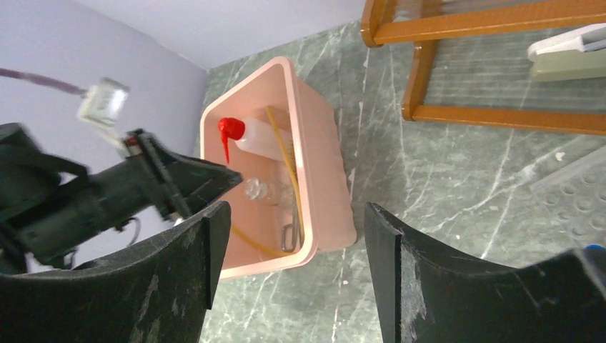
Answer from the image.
Input: For pixel <296, 37> and pixel <192, 286>, how much farther from the camera is the first?
A. 21.5 inches B. 31.1 inches
Output: A.
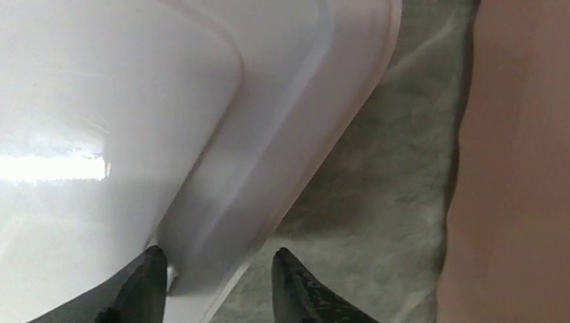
Input: For pixel <435, 266> and pixel <100, 171>, how much farther from the camera is the first?
A. 1.5 inches B. 0.8 inches C. 2.6 inches
Output: A.
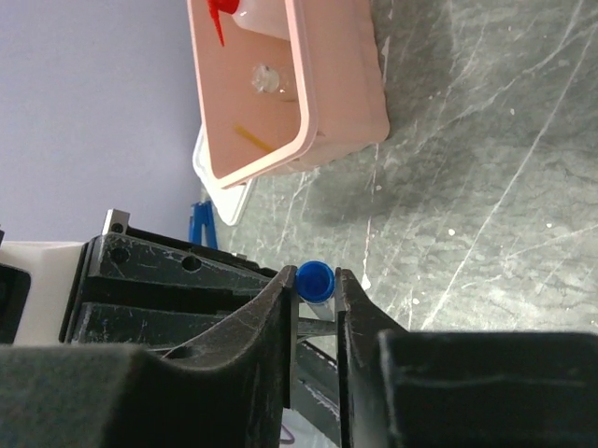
Input: For pixel <62, 231> and pixel <214, 271>, how much farther from the camera is the first?
A. 22.9 inches B. 12.8 inches C. 7.1 inches
Output: A.
